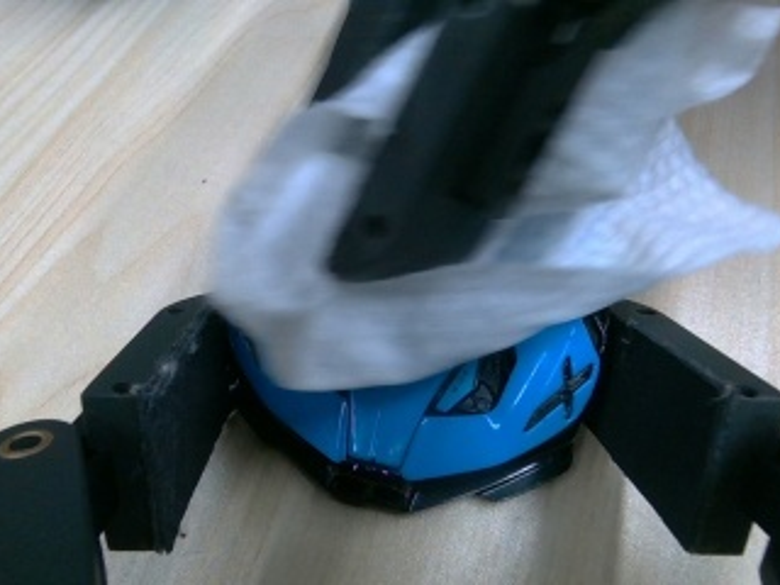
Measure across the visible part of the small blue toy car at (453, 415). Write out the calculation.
True size ≈ 5.5 cm
Opposite edges: (250, 422), (581, 411)
Size in the image = √((581 - 250)² + (422 - 411)²) = 331 px
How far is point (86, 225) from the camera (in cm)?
13.2
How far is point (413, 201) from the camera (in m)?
0.061
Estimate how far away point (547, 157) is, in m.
0.063
